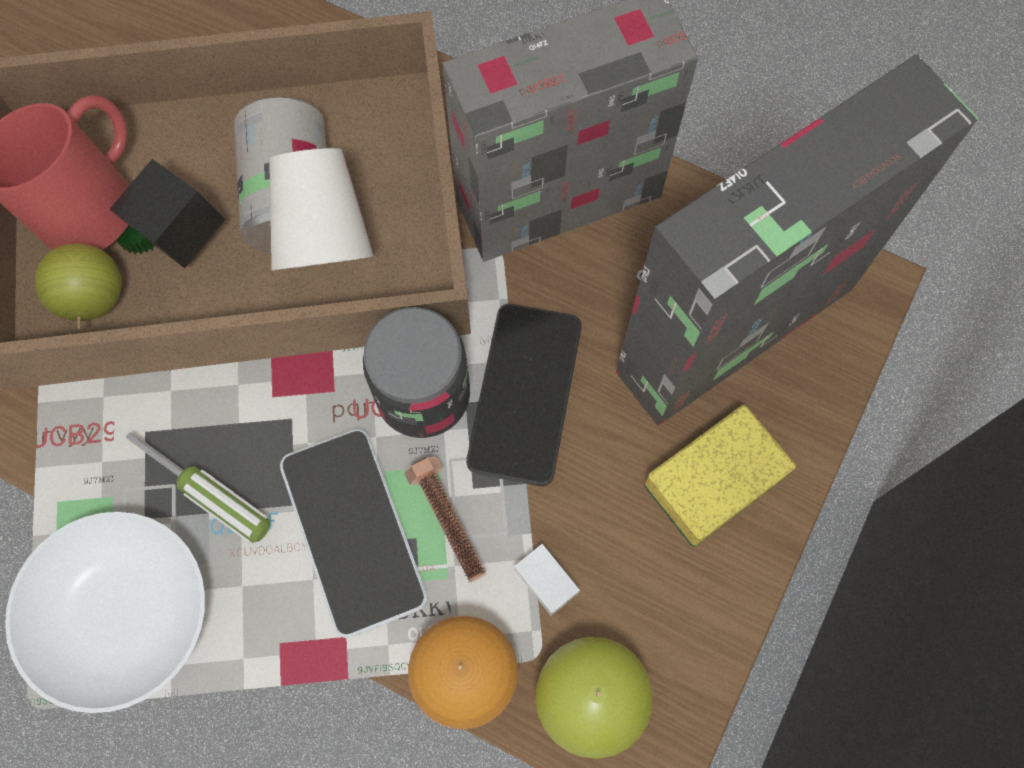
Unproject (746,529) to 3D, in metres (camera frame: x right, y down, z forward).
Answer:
(0.182, 0.113, 0.868)

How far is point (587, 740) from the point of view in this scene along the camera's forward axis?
2.484 ft

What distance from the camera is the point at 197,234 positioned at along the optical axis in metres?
0.893

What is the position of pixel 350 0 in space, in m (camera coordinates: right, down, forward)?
(-0.257, -0.610, 1.776)

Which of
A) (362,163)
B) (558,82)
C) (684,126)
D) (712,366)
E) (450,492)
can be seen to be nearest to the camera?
(558,82)

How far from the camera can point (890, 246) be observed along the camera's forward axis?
1.642 metres

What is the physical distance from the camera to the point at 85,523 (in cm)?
83.6

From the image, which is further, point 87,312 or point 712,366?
point 87,312

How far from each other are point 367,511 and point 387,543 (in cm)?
3.0

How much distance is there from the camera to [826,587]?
1.487 metres

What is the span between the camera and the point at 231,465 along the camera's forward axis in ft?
2.900

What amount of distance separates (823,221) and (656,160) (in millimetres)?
255

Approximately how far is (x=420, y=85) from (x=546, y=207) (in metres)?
0.193

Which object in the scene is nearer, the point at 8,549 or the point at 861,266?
the point at 861,266

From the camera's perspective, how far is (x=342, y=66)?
968 millimetres

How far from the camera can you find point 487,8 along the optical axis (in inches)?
69.72

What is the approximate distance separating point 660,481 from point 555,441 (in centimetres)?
9.1
